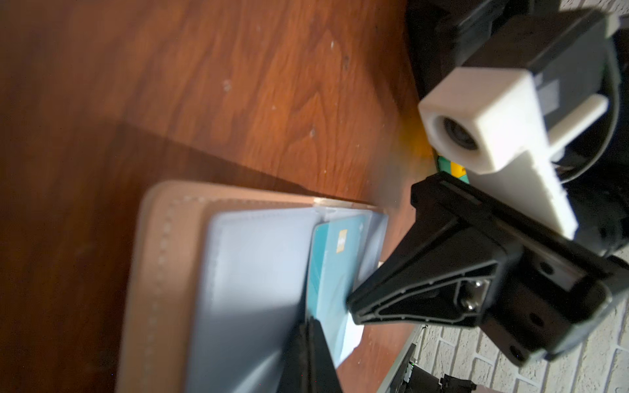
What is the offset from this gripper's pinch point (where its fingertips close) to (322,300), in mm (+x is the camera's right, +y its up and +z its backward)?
(6, 3, -15)

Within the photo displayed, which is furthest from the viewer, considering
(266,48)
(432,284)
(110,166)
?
(432,284)

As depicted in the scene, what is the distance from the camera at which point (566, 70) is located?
8.1cm

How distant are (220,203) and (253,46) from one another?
43 mm

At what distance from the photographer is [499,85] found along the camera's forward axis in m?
0.081

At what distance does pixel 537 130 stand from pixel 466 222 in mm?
58

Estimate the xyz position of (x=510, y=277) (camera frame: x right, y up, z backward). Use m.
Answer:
(0.110, -0.039, -0.121)

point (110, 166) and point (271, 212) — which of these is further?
point (271, 212)

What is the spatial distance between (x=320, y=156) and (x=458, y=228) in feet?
0.325

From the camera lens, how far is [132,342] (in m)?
0.048

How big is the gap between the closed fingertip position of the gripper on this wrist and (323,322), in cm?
2.4

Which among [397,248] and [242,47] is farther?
[397,248]

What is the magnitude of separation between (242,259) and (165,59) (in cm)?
4.9

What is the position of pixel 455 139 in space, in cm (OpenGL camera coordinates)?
(6.5, 2.6, -9.8)

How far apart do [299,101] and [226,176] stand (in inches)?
1.51

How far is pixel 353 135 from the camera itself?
116 millimetres

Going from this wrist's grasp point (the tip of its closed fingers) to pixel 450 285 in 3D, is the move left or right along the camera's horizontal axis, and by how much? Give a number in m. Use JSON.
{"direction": "right", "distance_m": 0.084}

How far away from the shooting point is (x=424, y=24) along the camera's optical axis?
5.13 inches

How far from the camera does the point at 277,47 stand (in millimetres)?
69

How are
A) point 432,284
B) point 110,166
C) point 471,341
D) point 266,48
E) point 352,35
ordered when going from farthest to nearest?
point 471,341, point 432,284, point 352,35, point 266,48, point 110,166

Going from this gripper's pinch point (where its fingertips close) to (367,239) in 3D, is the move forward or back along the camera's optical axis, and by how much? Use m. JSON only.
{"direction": "forward", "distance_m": 0.050}

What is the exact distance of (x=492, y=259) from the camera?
11.0 centimetres

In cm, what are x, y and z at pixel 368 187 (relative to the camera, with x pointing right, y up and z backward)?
(3.8, 0.8, -14.4)

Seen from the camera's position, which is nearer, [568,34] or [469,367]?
[568,34]

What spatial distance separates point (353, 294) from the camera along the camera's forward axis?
0.137 m

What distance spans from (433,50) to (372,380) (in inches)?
13.02

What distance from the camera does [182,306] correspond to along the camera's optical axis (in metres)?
0.053
